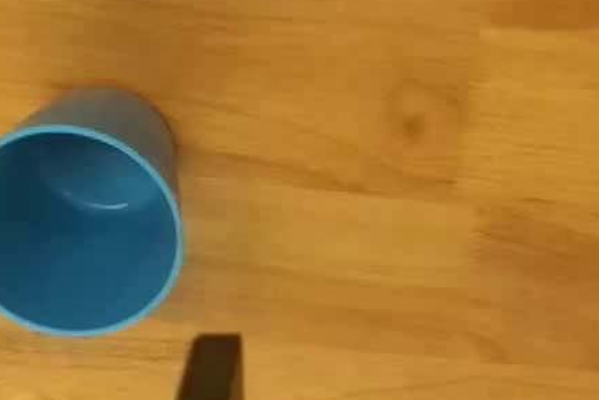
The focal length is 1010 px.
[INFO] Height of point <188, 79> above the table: 0 centimeters.
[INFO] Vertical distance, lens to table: 39 centimeters.
